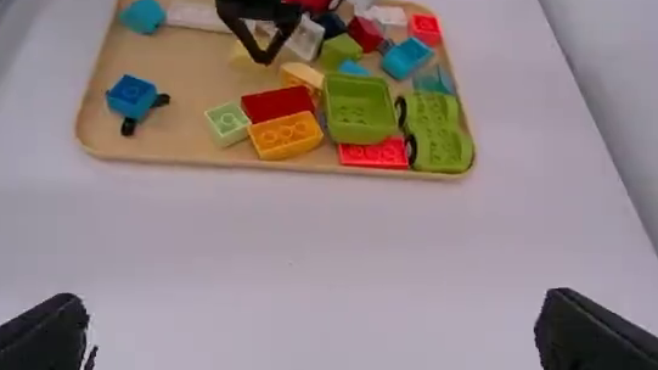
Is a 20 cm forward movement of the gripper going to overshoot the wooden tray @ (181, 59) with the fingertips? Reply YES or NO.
NO
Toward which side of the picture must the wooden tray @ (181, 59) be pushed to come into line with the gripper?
right
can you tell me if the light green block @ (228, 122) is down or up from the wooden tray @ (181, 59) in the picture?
down
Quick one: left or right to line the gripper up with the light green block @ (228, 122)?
left
